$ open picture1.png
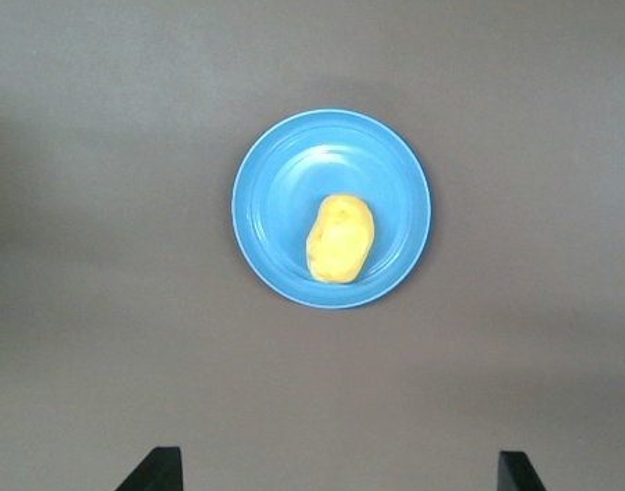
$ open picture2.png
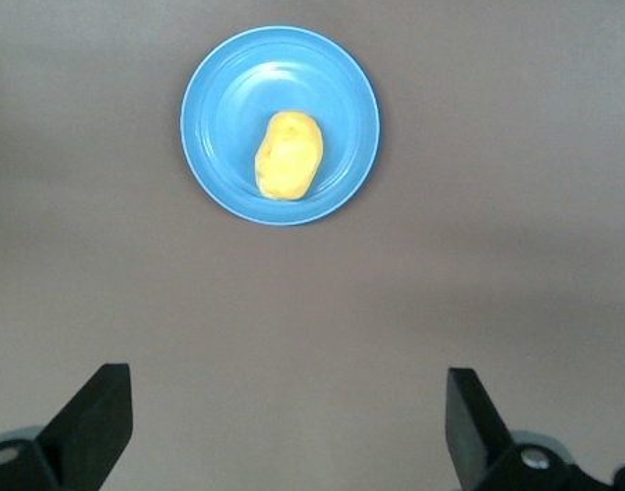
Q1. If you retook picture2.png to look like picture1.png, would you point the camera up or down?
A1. up

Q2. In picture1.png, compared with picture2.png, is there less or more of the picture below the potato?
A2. less

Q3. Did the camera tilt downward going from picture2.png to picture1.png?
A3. no

